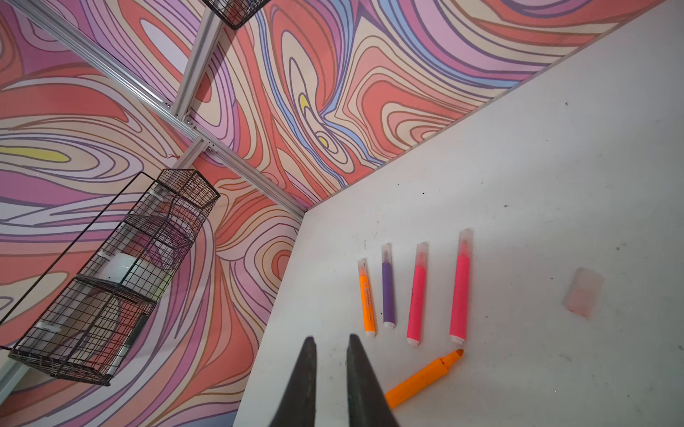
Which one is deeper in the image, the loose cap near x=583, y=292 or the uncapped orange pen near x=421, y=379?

the uncapped orange pen

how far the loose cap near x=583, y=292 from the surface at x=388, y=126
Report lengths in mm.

437 mm

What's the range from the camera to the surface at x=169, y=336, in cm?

53.2 cm

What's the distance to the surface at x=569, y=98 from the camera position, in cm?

32.4 cm

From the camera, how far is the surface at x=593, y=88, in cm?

30.7 cm

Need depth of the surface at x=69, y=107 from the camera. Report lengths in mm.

539 mm

